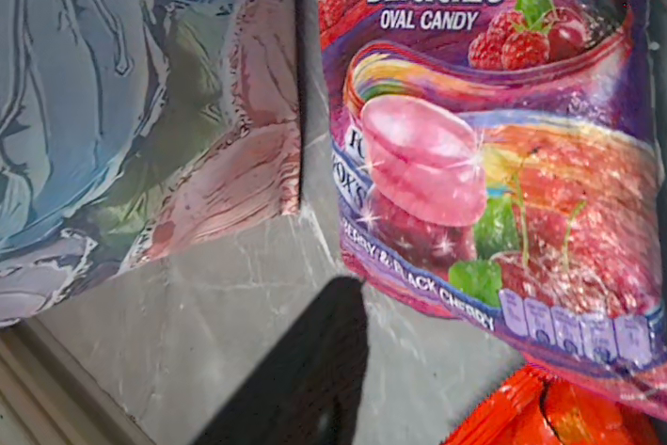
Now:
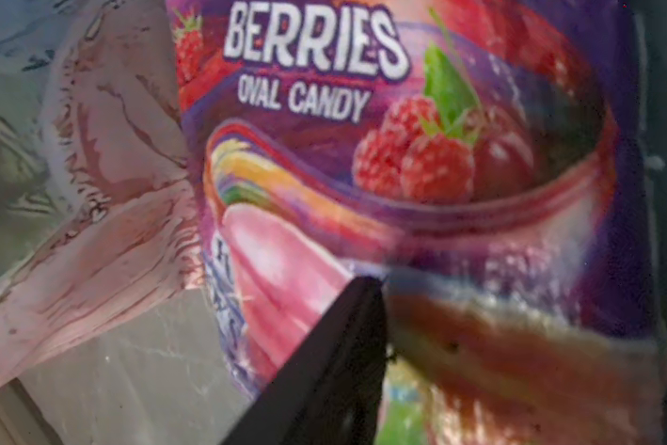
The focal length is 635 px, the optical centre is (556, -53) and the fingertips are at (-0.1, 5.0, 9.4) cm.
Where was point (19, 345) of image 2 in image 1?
[188, 220]
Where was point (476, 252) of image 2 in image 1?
[550, 92]
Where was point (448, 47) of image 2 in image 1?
out of view
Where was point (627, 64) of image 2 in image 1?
out of view
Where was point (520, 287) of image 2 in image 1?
[576, 109]
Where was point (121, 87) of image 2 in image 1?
[265, 39]
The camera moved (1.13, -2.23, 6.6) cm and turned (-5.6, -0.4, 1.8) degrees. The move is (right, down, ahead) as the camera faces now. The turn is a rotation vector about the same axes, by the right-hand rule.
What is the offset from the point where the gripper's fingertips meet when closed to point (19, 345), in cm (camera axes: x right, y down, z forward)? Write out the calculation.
Match in image 1: (188, 220)
Lens distortion: small
With the camera's turn undone = (188, 220) rotated by (5.6, 0.4, -1.8) degrees = (215, 159)
Shift in x = 215 - 19 = 196 px
Pixels from centre = 215 - 556 = -341 px
Depth = (focal length · move right - pixels from centre · move ahead) / shift = (635 · 1.13 - (-341) · 6.6) / 196 = (717.55 - (-2250.6)) / 196 = 2968.15 / 196 = 15.1 cm
Right of the camera ≈ -12.8 cm
Down from the camera ≈ 8.9 cm
From the fingertips = (right, down, depth) - fingertips = (-12.8, 8.9, 15.1) - (-0.1, 5.0, 9.4) = (-12.7, 3.9, 5.7) cm
If I closed now, would that point be between the fingertips? no
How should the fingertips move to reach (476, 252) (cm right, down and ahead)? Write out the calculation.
Match in image 1: (550, 92)
Lens distortion: small
With the camera's turn undone = (550, 92) rotated by (5.6, 0.4, -1.8) degrees = (558, 28)
Shift in y = 28 - 252 = -224 px
Pixels from centre = 28 - (-53) = 81 px
Depth = (focal length · move down - pixels from centre · move ahead) / shift = (635 · (-2.23) - 81 · 6.6) / (-224) = (-1416.05 - 534.6) / (-224) = -1950.65 / (-224) = 8.7 cm
Right of the camera ≈ -1.1 cm
Down from the camera ≈ 4.0 cm
From the fingertips = (right, down, depth) - fingertips = (-1.1, 4.0, 8.7) - (-0.1, 5.0, 9.4) = (-1.0, -1.0, -0.7) cm
If I closed now, would that point be between the fingertips? maybe
